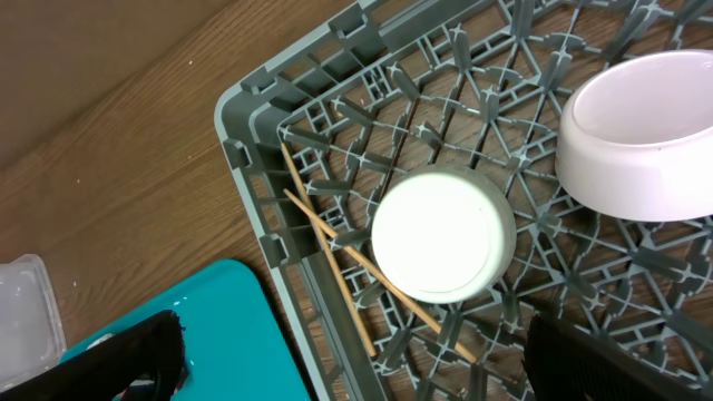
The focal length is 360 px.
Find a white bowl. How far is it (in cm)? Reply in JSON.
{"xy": [635, 143], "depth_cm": 20.7}
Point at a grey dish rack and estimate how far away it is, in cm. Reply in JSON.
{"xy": [427, 81], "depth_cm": 35.8}
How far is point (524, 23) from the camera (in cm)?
30.2
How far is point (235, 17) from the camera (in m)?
0.452
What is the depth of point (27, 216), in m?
0.606
